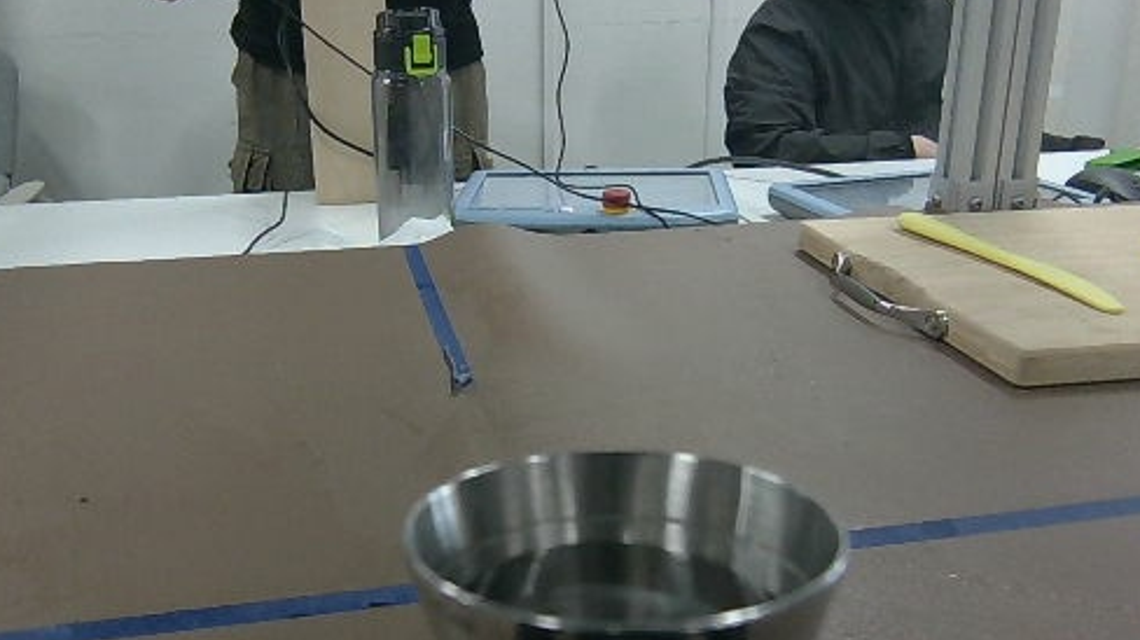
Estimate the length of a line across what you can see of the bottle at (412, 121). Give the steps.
Physical size ≈ 6.4 cm
Edges: (375, 123), (450, 121)
Size in pixels = √((450 − 375)² + (123 − 121)²) = 75 px
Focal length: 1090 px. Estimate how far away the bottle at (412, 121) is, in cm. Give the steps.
Distance = focal length × physical size / size in pixels = 1090 × 6.4 / 75 = 93.0 cm
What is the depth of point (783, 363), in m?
0.495
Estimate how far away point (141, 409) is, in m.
0.454
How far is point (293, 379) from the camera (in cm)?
48.3
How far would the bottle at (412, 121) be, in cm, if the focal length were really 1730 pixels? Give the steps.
Distance = focal length × physical size / size in pixels = 1730 × 6.4 / 75 = 147.6 cm
